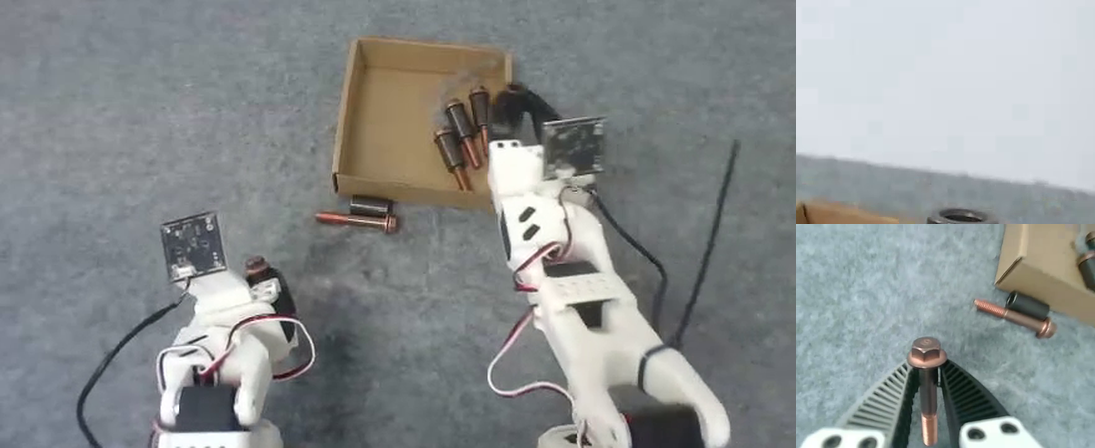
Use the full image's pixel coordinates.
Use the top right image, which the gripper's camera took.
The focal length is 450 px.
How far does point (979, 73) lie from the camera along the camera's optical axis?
1.169 ft

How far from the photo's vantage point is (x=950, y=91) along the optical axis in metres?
0.369

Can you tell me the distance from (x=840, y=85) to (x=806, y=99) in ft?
0.121

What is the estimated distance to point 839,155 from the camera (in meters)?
0.421

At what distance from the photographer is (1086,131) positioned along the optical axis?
0.352 m

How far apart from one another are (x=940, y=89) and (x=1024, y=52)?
74 millimetres

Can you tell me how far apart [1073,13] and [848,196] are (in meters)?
0.221

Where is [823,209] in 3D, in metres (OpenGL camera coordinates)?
(-0.076, -0.062, -0.292)

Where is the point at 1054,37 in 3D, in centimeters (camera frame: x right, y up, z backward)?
(7.9, 5.4, -33.1)

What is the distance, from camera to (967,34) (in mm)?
347

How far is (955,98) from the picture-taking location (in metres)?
0.370

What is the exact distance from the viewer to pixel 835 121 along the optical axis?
40.8 centimetres

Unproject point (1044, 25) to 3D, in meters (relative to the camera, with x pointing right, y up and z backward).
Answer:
(0.072, 0.062, -0.329)

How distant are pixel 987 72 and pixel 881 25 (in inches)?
3.48

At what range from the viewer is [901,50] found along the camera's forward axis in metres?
0.366

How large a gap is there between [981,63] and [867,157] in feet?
0.461

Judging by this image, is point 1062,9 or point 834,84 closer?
point 1062,9

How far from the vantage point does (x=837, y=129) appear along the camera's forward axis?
1.350 feet

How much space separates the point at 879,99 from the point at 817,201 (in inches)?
4.64
